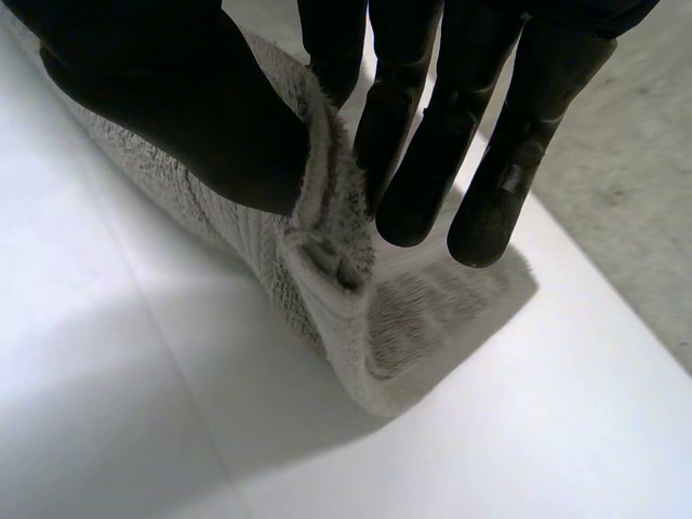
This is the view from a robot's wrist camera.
[request] Which one's further back, point (147,490) or point (469,489)? Tell me briefly.
[reply] point (469,489)
[request] Say whether point (451,391) sits closer to the lens than point (137,448) does. (Y/N)
[reply] N.
[request] distance from camera to point (542,442) (cm)? Tell me briefly.
[reply] 32.7 centimetres or so.
[request] Straight-line distance, point (469,489) to point (542,442) (cm)? Tell me briefly.
[reply] Somewhere around 8.3 centimetres.
[request] How far is point (501,428) from where the picture was taken (cm)? Tell me briefly.
[reply] 31.7 centimetres, roughly.
[request] What is the depth value of point (469,398) (cm)? Tell me briefly.
[reply] 31.9 centimetres or so.
